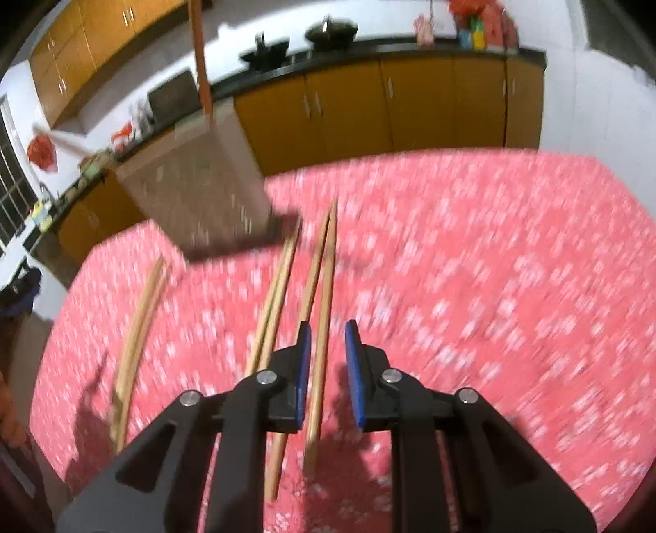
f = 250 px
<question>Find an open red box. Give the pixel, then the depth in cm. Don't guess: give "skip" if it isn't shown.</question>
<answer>skip</answer>
